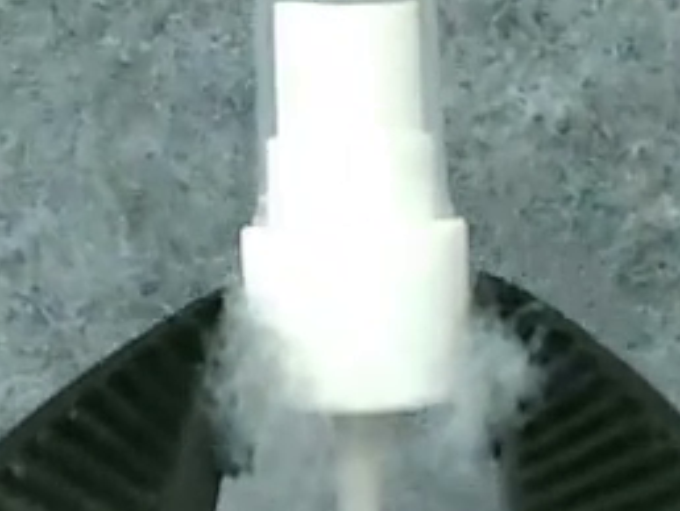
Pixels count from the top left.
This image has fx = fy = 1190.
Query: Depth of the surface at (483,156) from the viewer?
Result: The surface at (483,156) sits about 15.1 centimeters away.
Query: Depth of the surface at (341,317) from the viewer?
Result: The surface at (341,317) sits about 11.4 centimeters away.
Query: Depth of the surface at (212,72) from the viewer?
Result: The surface at (212,72) sits about 15.5 centimeters away.
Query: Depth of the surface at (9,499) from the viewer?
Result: The surface at (9,499) sits about 9.9 centimeters away.
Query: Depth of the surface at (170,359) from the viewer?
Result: The surface at (170,359) sits about 11.8 centimeters away.
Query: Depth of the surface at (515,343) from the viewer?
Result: The surface at (515,343) sits about 11.8 centimeters away.
